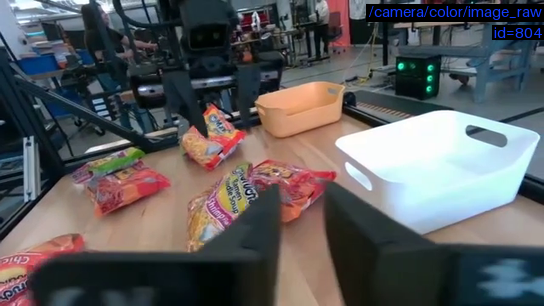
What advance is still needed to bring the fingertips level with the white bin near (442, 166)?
28.2 cm in the pointing direction.
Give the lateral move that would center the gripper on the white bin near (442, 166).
Just about 24.4 cm to the right.
